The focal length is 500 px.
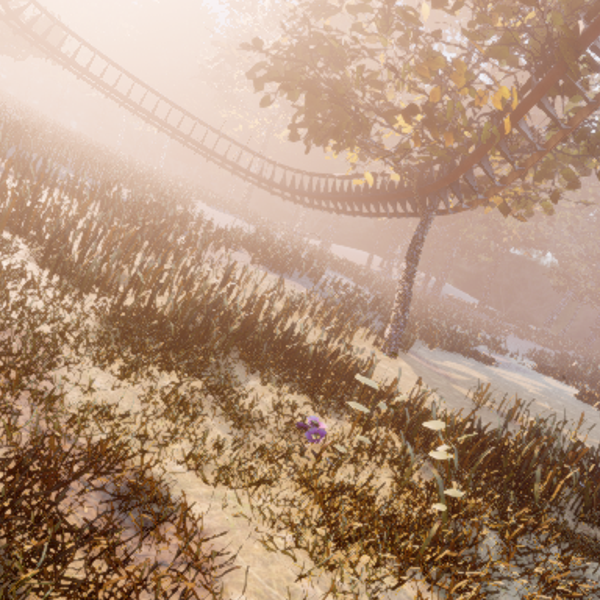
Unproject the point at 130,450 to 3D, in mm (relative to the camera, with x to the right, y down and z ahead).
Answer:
(-2354, 2092, 6579)

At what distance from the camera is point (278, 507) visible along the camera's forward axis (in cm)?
679

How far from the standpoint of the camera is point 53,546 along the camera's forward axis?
437cm

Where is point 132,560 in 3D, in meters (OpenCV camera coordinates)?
(-1.74, 2.69, 4.84)

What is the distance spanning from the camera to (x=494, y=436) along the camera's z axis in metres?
14.3

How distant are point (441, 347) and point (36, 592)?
30130 millimetres

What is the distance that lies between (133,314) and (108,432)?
454cm

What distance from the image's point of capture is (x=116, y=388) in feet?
26.1

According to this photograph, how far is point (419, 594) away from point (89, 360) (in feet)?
20.2

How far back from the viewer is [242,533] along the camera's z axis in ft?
19.5

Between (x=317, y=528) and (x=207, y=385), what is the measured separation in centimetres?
446

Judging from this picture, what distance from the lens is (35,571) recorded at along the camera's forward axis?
3.62 m

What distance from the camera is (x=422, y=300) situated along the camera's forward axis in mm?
55182

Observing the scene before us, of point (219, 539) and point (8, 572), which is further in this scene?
point (219, 539)

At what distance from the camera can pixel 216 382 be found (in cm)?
1056

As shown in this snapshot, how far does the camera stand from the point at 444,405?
17.8 m

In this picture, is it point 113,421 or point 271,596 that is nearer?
point 271,596

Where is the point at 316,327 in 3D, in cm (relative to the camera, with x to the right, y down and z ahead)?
(57, 117, 2012)

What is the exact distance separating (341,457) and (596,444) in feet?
46.6

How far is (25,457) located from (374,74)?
18168mm

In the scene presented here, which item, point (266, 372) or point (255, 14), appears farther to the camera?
point (255, 14)

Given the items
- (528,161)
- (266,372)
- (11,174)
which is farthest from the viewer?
(11,174)

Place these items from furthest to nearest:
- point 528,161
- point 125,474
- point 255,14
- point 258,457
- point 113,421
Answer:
point 255,14 → point 528,161 → point 258,457 → point 113,421 → point 125,474
